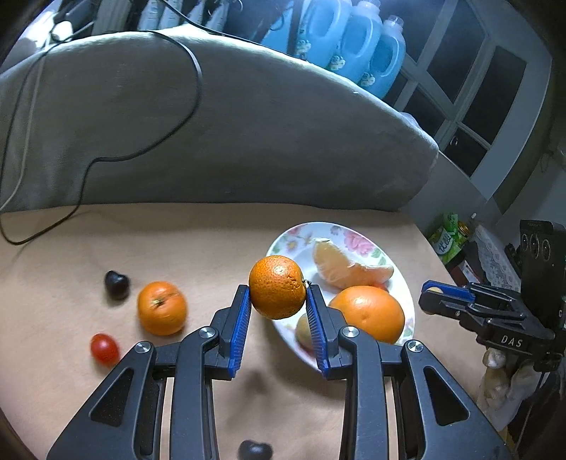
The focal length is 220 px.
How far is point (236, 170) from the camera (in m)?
0.240
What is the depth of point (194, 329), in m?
0.156
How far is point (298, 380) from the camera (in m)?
0.153
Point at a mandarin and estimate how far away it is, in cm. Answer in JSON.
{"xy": [277, 287], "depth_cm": 10.8}
